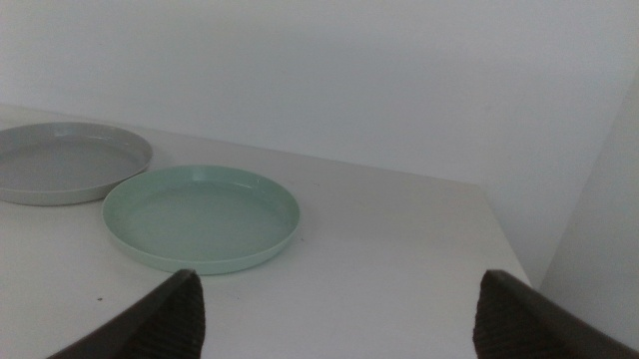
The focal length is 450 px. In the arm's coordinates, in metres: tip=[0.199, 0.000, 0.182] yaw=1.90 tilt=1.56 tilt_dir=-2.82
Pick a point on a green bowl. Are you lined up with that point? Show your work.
Green bowl: at (200, 216)
Going straight down, the gripper lands: below the picture
Gap right in the picture ≈ -0.112 m
Gap up in the picture ≈ 0.312 m
Picture right, in the arm's axes = (cos(yaw), sin(yaw)) = (cos(1.90), sin(1.90)) = (-0.323, 0.946)
Picture up, in the arm's axes = (-sin(yaw), cos(yaw)) = (-0.946, -0.323)
Move = gap right × picture right + gap up × picture up = -0.112 × (-0.323, 0.946) + 0.312 × (-0.946, -0.323) = (-0.259, -0.207) m
Target = tip + move = (0.199, 0.000) + (-0.259, -0.207) = (-0.060, -0.207) m
Length of the move = √((-0.259)² + (-0.207)²) = 0.332 m
Lined up (within 0.02 m)? 0.332 ≥ 0.02, so no
